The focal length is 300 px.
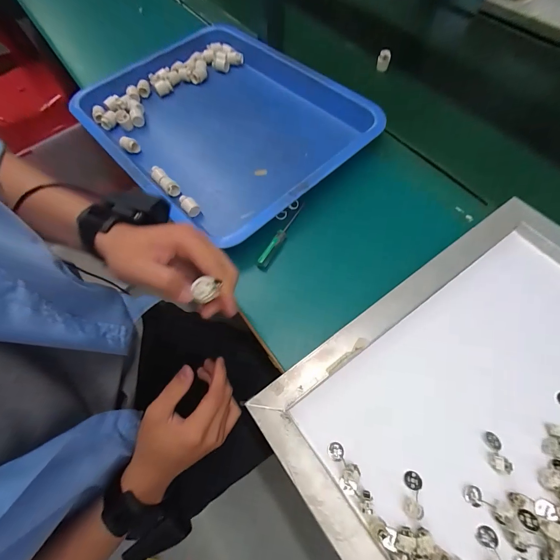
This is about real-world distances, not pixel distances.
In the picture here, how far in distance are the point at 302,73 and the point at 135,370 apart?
0.545 metres

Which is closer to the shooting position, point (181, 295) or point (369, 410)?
point (181, 295)

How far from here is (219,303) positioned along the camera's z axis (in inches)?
10.71

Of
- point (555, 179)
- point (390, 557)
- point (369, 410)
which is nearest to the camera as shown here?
point (390, 557)

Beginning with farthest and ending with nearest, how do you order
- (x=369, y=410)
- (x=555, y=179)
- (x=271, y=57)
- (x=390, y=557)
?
(x=271, y=57) > (x=555, y=179) > (x=369, y=410) > (x=390, y=557)

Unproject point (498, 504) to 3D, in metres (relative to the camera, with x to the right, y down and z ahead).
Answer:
(0.189, 0.195, 0.262)

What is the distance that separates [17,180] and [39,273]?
13.1cm

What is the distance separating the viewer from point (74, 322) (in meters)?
0.304

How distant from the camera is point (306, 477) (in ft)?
0.882

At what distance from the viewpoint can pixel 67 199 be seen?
31.3cm

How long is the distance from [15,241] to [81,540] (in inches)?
11.96

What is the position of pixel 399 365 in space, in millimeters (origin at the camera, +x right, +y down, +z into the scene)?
(140, 100, 353)

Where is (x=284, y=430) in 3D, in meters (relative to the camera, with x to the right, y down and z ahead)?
(0.005, 0.143, 0.286)

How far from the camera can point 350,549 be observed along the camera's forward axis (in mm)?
244

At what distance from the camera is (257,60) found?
22.01 inches

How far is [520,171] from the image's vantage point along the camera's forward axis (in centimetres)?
44.7

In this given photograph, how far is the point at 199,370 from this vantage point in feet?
1.265

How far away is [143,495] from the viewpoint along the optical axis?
0.318m

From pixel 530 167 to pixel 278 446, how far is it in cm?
51.3

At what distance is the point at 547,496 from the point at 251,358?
0.414 m

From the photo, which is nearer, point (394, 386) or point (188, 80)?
point (394, 386)

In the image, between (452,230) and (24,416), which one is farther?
(452,230)

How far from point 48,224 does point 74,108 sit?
0.973 feet
